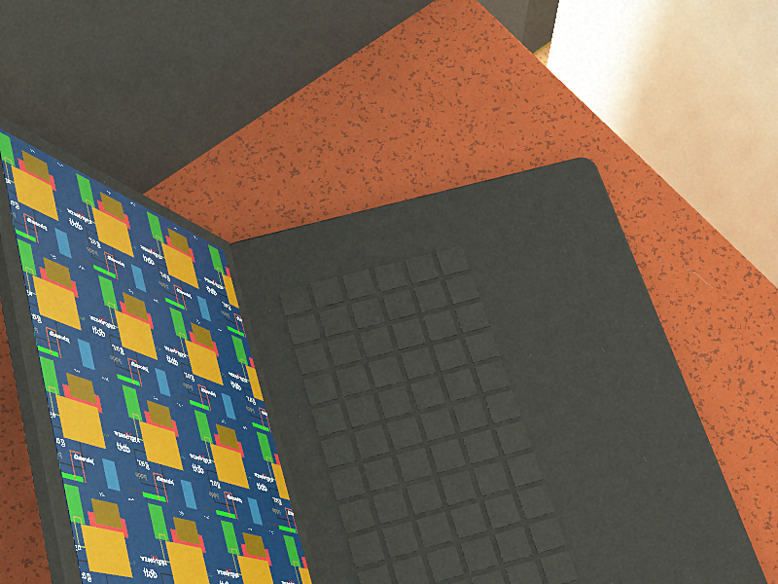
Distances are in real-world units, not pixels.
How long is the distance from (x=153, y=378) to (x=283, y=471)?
0.113 metres

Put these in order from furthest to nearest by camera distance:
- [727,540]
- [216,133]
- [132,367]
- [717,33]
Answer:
[717,33] → [216,133] → [727,540] → [132,367]

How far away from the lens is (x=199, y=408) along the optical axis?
686mm

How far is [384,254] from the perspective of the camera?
31.69 inches

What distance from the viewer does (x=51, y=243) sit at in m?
0.629

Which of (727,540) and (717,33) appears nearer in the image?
(727,540)

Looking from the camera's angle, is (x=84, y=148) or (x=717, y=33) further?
(x=717, y=33)

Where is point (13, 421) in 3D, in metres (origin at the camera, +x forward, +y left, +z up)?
(0.770, 0.211, -0.073)

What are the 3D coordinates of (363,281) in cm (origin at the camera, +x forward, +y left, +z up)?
(79.6, 1.5, 0.6)

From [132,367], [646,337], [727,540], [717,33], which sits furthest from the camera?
[717,33]

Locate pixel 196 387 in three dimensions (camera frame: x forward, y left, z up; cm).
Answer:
(69.3, 9.7, -4.9)

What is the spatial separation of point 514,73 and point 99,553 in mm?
449

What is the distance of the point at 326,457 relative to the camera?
2.456 feet

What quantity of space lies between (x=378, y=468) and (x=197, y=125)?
0.236 meters

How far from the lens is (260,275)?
0.798 m

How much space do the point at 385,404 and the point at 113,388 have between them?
188 mm

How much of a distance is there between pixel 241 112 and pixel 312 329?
152mm

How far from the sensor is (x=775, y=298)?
2.651 ft

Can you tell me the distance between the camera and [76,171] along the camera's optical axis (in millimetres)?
680

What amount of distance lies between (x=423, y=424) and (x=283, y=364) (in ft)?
0.285

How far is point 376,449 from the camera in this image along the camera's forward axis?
2.464ft

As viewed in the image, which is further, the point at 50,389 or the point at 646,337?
the point at 646,337

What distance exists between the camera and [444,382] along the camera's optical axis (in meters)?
0.769
